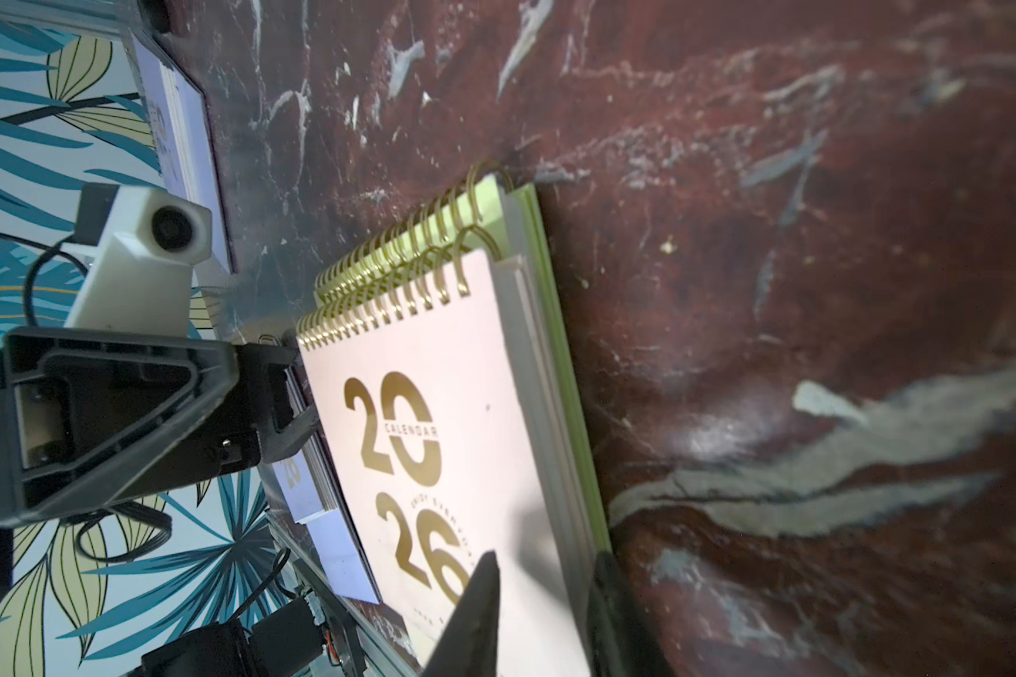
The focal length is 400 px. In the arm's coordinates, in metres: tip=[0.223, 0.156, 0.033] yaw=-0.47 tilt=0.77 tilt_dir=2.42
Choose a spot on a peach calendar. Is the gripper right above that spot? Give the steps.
Peach calendar: at (427, 396)
Going straight down, the gripper lands at: (551, 567)
Error right in the picture ≈ -0.045 m
Error up in the picture ≈ 0.030 m
Picture right, in the arm's axes = (cos(yaw), sin(yaw)) = (cos(-0.47), sin(-0.47)) = (0.892, -0.453)
Picture up, in the arm's axes = (-sin(yaw), cos(yaw)) = (0.453, 0.892)
Move = error right × picture right + error up × picture up = -0.045 × (0.892, -0.453) + 0.030 × (0.453, 0.892) = (-0.027, 0.047) m
Target = tip + move = (0.223, 0.156) + (-0.027, 0.047) = (0.196, 0.203) m
Distance to move = √((-0.027)² + 0.047²) = 0.054 m
Lined up (within 0.02 m)? 0.054 ≥ 0.02, so no
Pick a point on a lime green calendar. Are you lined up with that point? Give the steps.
Lime green calendar: at (529, 208)
Going straight down, the gripper lands at: (551, 567)
Error right in the picture ≈ -0.024 m
Error up in the picture ≈ 0.079 m
Picture right, in the arm's axes = (cos(yaw), sin(yaw)) = (cos(-0.47), sin(-0.47)) = (0.892, -0.453)
Picture up, in the arm's axes = (-sin(yaw), cos(yaw)) = (0.453, 0.892)
Move = error right × picture right + error up × picture up = -0.024 × (0.892, -0.453) + 0.079 × (0.453, 0.892) = (0.014, 0.081) m
Target = tip + move = (0.223, 0.156) + (0.014, 0.081) = (0.237, 0.237) m
Distance to move = √(0.014² + 0.081²) = 0.082 m
Lined up (within 0.02 m)? 0.082 ≥ 0.02, so no
